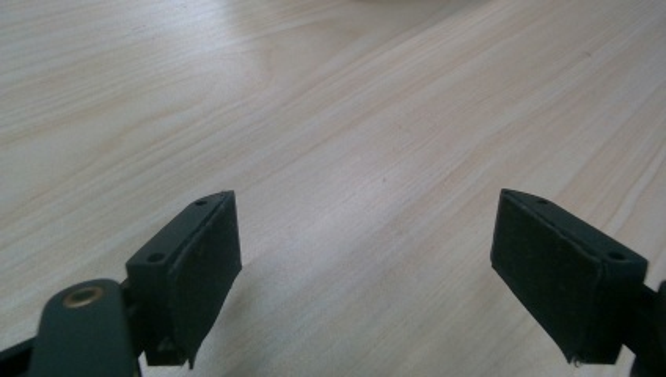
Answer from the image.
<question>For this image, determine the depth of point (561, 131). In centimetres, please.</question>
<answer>Depth: 17.9 centimetres.</answer>
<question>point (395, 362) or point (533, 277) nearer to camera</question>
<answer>Point (533, 277) is nearer.</answer>
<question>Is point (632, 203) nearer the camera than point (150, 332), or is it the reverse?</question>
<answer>Should be point (150, 332).</answer>
